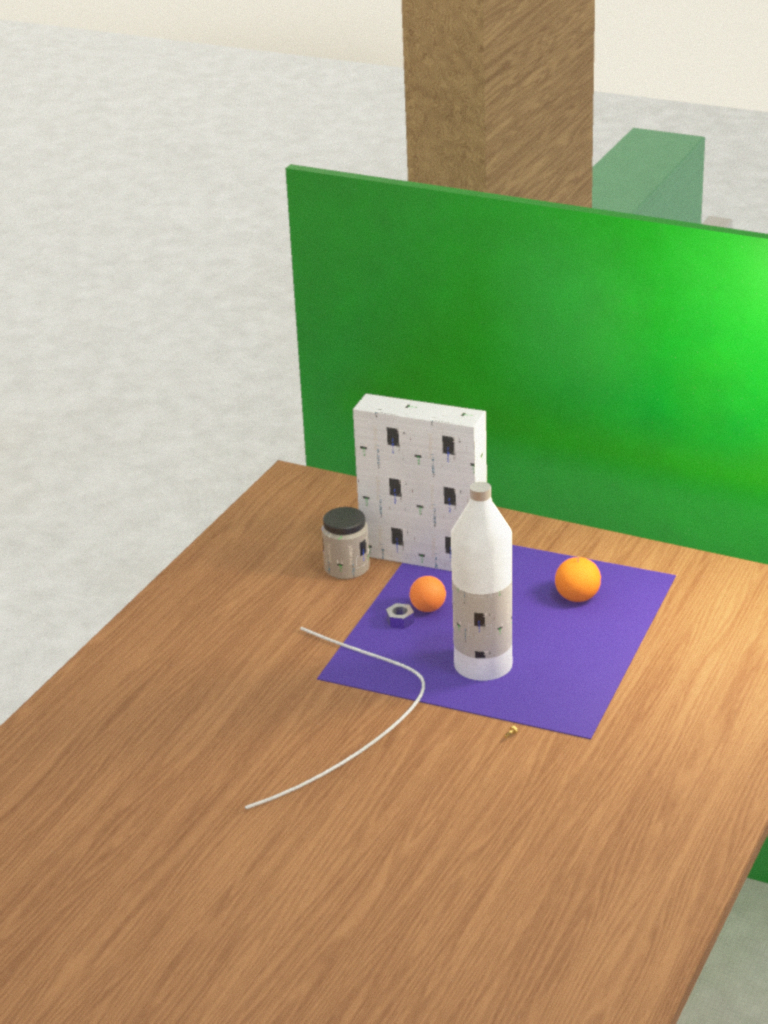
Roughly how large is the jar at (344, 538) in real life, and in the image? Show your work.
True span ≈ 11.5 cm
Endpoints: (343, 507), (347, 578)
Apparent span = sqrt((347 - 343)^2 + (578 - 507)^2) = 71 px
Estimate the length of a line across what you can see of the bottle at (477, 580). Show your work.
True span ≈ 8.6 cm
Endpoints: (452, 580), (511, 580)
Apparent span = 511 - 452 = 59 px
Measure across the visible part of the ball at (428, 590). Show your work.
True span ≈ 5.5 cm
Endpoints: (428, 576), (428, 611)
Apparent span = 611 - 576 = 35 px
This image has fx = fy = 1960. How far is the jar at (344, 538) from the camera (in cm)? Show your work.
Distance from the camera = focal length * true span / apparent span = 1960 * 11.5 / 71 = 317.5 cm
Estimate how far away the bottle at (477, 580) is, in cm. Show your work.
Distance from the camera = focal length * true span / apparent span = 1960 * 8.6 / 59 = 285.7 cm
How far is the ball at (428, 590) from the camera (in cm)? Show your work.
Distance from the camera = focal length * true span / apparent span = 1960 * 5.5 / 35 = 308.0 cm
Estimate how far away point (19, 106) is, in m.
7.542
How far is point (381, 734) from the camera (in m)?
2.828
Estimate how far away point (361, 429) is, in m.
3.119
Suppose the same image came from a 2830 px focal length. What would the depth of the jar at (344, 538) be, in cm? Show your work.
Distance from the camera = focal length * true span / apparent span = 2830 * 11.5 / 71 = 458.4 cm
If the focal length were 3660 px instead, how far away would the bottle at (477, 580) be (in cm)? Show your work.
Distance from the camera = focal length * true span / apparent span = 3660 * 8.6 / 59 = 533.5 cm
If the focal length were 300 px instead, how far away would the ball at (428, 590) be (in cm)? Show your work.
Distance from the camera = focal length * true span / apparent span = 300 * 5.5 / 35 = 47.1 cm
